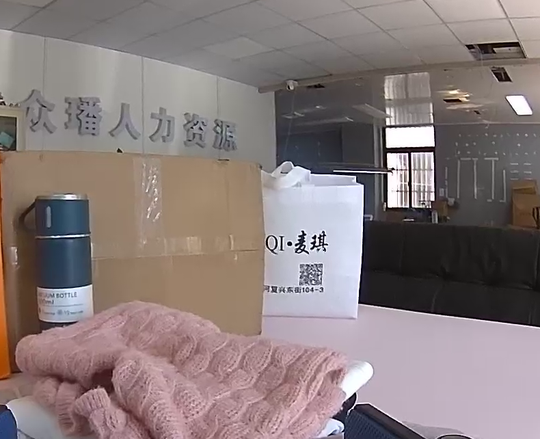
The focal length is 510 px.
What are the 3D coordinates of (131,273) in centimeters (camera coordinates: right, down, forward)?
(-18.6, 7.1, 67.1)

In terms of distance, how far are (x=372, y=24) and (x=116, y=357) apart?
4.40 metres

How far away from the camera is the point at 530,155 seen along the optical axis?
5978 mm

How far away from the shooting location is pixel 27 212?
0.57 m

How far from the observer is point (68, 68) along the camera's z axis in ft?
14.26

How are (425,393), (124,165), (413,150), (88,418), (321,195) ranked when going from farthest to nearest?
(413,150) → (321,195) → (124,165) → (425,393) → (88,418)

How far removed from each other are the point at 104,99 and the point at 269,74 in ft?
6.55

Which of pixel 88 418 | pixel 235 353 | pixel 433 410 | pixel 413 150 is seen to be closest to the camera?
pixel 88 418

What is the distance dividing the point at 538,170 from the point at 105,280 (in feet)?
21.29

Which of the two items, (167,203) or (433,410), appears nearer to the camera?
(433,410)

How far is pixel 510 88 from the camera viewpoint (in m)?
5.36

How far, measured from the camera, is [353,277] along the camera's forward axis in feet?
3.15

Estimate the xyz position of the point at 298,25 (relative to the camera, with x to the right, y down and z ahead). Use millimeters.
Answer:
(298, -1718, 4323)

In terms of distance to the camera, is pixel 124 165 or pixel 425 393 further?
pixel 124 165

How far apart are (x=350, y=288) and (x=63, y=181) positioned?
571 millimetres

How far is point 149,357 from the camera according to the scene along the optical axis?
1.126 ft

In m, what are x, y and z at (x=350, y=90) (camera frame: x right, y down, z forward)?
(1.020, -1.593, 6.156)

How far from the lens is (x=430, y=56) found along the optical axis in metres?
4.90

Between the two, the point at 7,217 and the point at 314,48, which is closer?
the point at 7,217

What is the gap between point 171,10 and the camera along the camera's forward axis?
154.58 inches

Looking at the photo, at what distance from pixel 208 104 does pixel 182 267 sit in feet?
17.30

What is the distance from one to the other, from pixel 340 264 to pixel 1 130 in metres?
3.52

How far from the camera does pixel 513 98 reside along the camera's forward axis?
5.59 m
